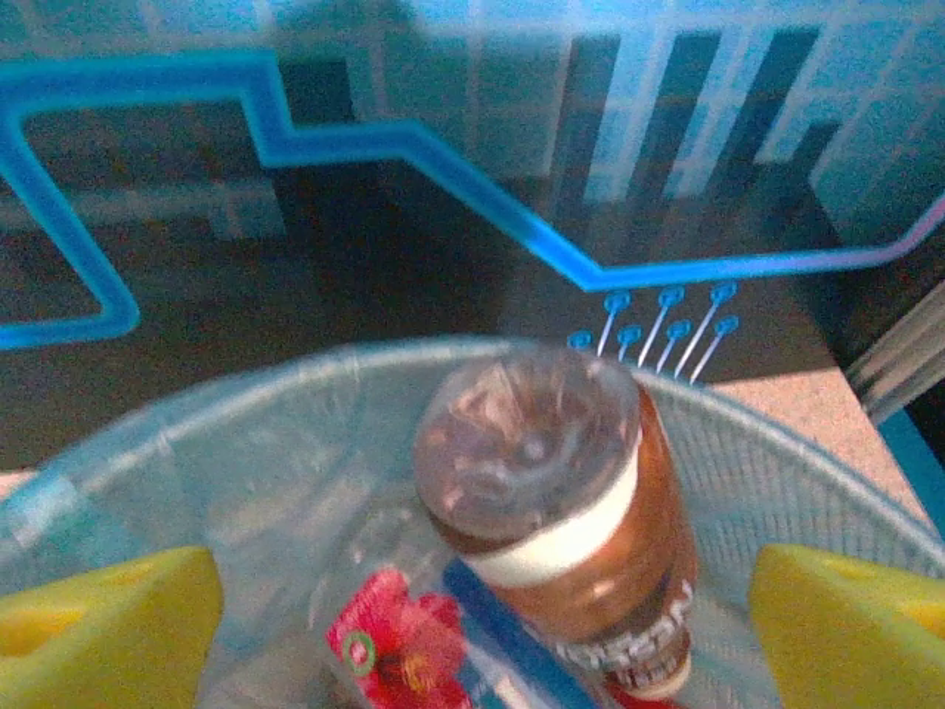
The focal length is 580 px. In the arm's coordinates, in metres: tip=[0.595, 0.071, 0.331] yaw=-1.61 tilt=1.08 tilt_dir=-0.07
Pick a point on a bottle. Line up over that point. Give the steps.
Bottle: at (552, 553)
Going straight down, the gripper lands at: (467, 659)
Gap right in the image ≈ 0.015 m
Gap up in the image ≈ 0.010 m
Image right, in the arm's axes = (cos(yaw), sin(yaw)) = (cos(-1.61), sin(-1.61)) = (-0.039, -0.999)
Image up, in the arm's axes = (-sin(yaw), cos(yaw)) = (0.999, -0.039)
Move = gap right * image right + gap up * image up = 0.015 * (-0.039, -0.999) + 0.010 * (0.999, -0.039) = (0.009, -0.015) m
Target = tip + move = (0.595, 0.071) + (0.009, -0.015) = (0.604, 0.056) m
Length of the move = sqrt(0.009^2 + (-0.015)^2) = 0.017 m
Already lined up (within 0.02 m)? 0.017 < 0.02, so yes
